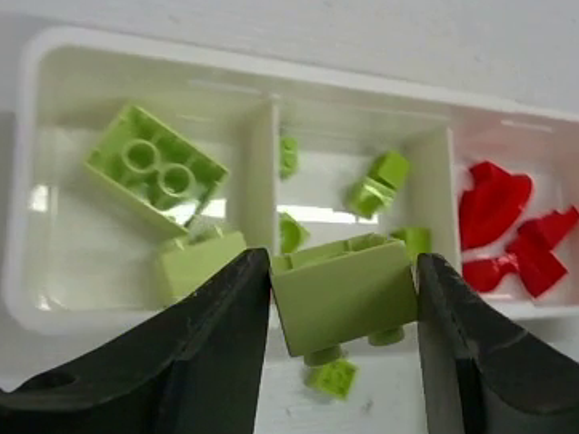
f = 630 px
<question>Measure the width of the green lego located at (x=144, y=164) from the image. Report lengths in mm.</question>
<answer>46mm</answer>
